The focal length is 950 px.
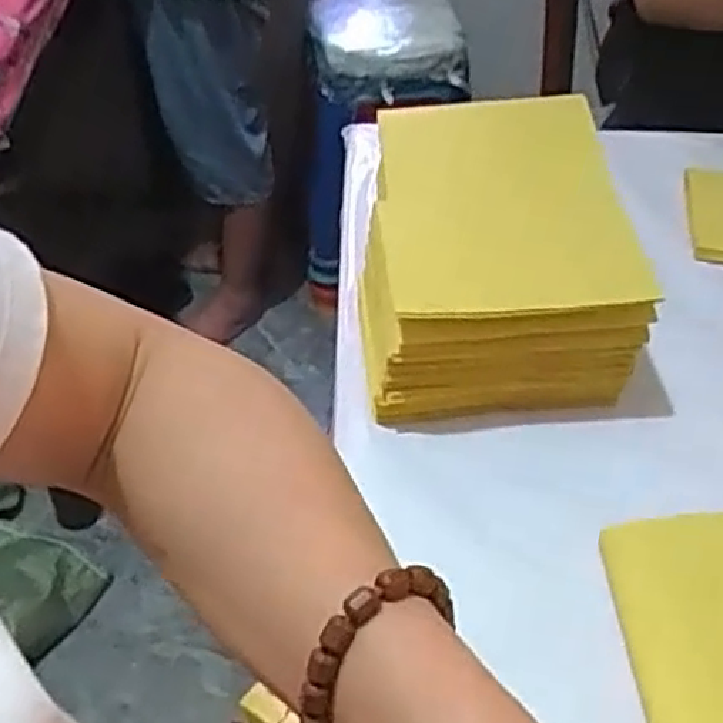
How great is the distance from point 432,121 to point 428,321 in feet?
0.784

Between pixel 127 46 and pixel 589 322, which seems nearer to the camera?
pixel 589 322

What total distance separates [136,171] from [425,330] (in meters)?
1.543

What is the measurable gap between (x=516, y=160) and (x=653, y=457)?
22.8 cm

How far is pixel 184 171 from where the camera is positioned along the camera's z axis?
1894 millimetres

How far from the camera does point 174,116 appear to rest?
5.849 ft

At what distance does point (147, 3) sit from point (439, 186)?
3.480ft

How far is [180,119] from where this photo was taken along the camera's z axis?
5.867 ft

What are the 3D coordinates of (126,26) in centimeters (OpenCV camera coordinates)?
(-40.2, -57.5, 168.8)

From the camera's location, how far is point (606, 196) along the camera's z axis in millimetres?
615

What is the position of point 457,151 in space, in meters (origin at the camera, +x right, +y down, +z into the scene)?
(0.070, -0.153, 0.701)

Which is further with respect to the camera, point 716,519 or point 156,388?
point 716,519

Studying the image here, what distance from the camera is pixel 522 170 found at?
0.665 meters

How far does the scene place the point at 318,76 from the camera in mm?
1827

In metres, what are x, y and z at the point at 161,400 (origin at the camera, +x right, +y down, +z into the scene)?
(-0.064, 0.012, 0.309)

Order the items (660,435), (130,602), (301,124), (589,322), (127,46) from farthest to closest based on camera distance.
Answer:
(301,124) > (127,46) > (660,435) > (589,322) > (130,602)

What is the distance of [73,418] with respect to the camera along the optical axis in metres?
0.294

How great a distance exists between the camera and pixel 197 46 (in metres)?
1.605

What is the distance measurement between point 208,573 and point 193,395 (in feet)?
0.200

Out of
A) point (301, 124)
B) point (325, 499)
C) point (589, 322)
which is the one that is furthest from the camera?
point (301, 124)

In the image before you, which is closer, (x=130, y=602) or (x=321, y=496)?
(x=321, y=496)

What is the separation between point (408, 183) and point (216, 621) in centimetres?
46.2

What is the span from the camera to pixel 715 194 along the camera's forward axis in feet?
2.518
